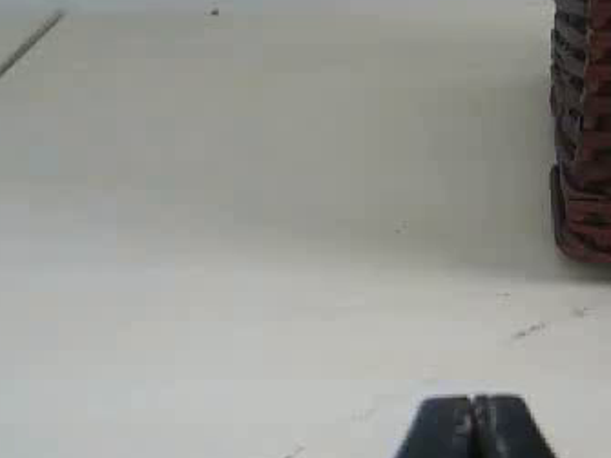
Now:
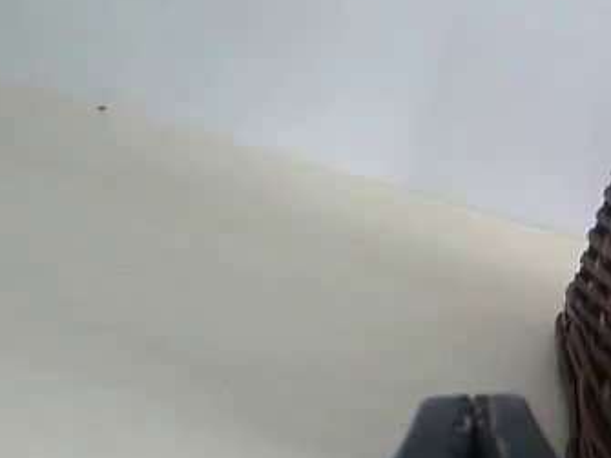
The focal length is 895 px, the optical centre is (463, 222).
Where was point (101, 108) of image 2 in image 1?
[214, 13]
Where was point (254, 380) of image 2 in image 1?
[422, 223]
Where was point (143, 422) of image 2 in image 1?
[330, 285]
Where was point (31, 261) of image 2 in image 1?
[192, 168]
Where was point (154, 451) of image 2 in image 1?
[346, 308]
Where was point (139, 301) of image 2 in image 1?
[297, 179]
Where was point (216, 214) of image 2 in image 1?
[346, 79]
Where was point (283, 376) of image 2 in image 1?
[449, 213]
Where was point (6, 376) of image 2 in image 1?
[199, 274]
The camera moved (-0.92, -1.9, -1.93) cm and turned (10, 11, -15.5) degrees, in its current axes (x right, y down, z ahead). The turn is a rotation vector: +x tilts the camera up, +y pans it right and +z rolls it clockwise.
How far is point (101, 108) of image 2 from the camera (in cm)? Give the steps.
Same point in image 1: (214, 13)
Lens distortion: small
With the camera's turn undone = (214, 13) rotated by (-10, -11, 15.5) degrees = (78, 79)
Shift in y = 79 - 108 = -29 px
Pixels from centre = 79 - 222 = -143 px
Depth = (focal length · move down - pixels from centre · move ahead) / shift = (895 · (-1.9) - (-143) · (-1.93)) / (-29) = (-1700.5 - 275.99) / (-29) = -1976.49 / (-29) = 68.2 cm
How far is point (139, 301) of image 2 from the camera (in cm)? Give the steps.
Same point in image 1: (297, 179)
Lens distortion: small
With the camera's turn undone = (297, 179) rotated by (-10, -11, 15.5) degrees = (109, 267)
Shift in y = 267 - 301 = -34 px
Pixels from centre = 267 - 222 = 45 px
Depth = (focal length · move down - pixels from centre · move ahead) / shift = (895 · (-1.9) - 45 · (-1.93)) / (-34) = (-1700.5 - (-86.85)) / (-34) = -1613.65 / (-34) = 47.5 cm
